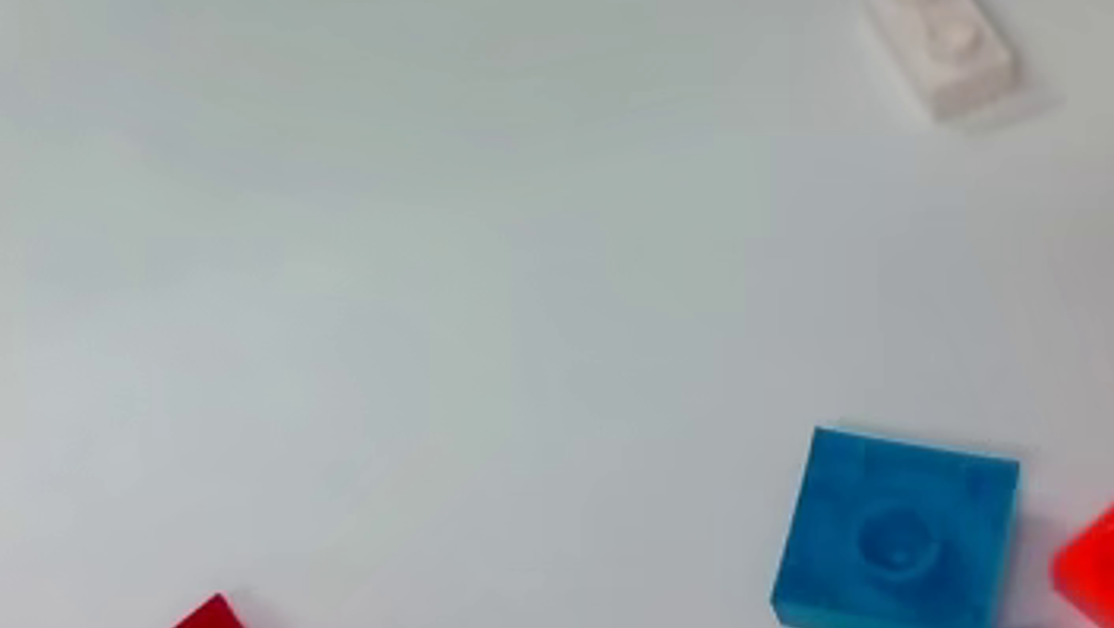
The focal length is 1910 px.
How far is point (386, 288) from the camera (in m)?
0.37
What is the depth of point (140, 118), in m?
0.42
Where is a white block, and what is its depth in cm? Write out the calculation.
Position in the image: (945, 42)
Edge pixels: (896, 64), (980, 8)
Span in the image = √((980 − 896)² + (64 − 8)²) = 101 px
Physical span ≈ 1.8 cm
Depth = focal length × physical span ÷ span in the image = 1910 × 1.8 ÷ 101 = 34.0 cm
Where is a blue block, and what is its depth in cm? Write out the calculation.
Position in the image: (900, 525)
Edge pixels: (789, 529), (1001, 565)
Span in the image = √((1001 − 789)² + (565 − 529)²) = 215 px
Physical span ≈ 3.2 cm
Depth = focal length × physical span ÷ span in the image = 1910 × 3.2 ÷ 215 = 28.4 cm
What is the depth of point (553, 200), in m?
0.37
